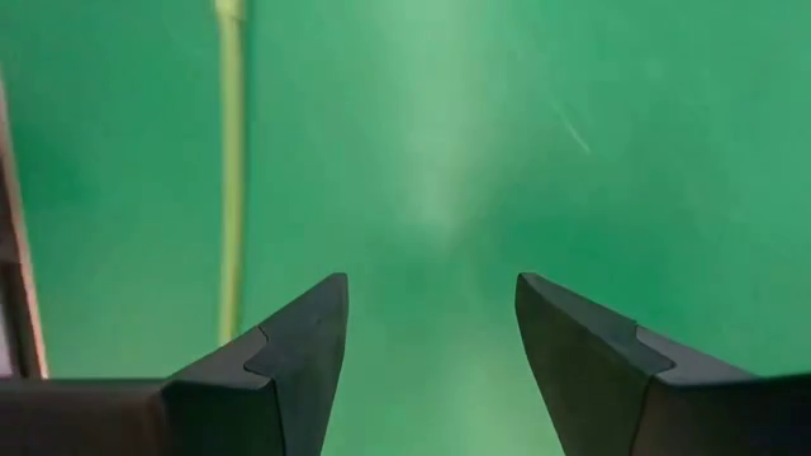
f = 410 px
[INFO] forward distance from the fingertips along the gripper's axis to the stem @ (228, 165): 3.0 in
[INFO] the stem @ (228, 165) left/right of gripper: Left
